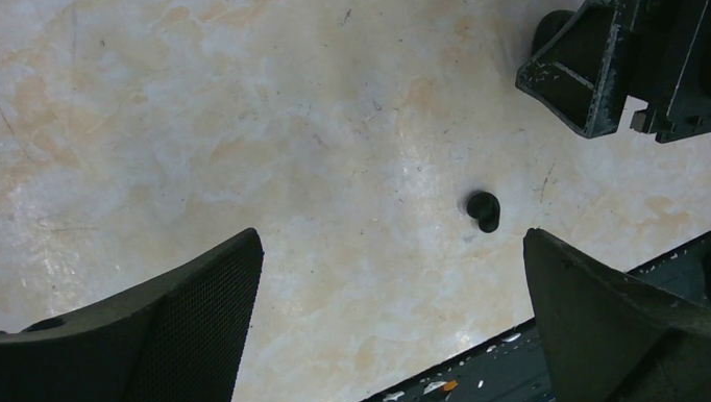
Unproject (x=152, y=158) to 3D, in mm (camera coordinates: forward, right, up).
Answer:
(237, -103, 22)

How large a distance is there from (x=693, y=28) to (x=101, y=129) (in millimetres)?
269

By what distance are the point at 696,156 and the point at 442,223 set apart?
227 mm

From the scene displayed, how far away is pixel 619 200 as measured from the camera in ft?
1.055

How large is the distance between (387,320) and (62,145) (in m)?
0.202

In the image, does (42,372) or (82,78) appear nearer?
(42,372)

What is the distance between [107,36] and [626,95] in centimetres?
24.9

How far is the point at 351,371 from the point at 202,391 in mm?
198

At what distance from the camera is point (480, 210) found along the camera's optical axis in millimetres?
279

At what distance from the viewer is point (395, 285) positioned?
28.7 cm

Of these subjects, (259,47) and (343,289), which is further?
(343,289)

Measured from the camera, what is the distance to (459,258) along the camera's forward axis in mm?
295

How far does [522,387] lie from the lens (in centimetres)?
32.8

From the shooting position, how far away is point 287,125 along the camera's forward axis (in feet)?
0.823

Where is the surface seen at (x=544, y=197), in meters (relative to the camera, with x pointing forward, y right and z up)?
(0.303, 0.132, 0.002)

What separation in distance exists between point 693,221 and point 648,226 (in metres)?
0.050

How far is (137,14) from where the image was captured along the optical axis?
22.3cm

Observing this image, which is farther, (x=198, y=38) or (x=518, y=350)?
(x=518, y=350)

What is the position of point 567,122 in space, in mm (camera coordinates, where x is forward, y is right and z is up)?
(226, 111, 41)

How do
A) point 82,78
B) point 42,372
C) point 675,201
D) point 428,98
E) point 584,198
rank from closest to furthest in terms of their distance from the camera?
1. point 42,372
2. point 82,78
3. point 428,98
4. point 584,198
5. point 675,201

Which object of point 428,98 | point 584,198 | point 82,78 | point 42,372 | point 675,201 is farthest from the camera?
point 675,201

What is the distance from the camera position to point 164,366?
0.089 metres

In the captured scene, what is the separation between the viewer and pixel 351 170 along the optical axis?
10.43 inches
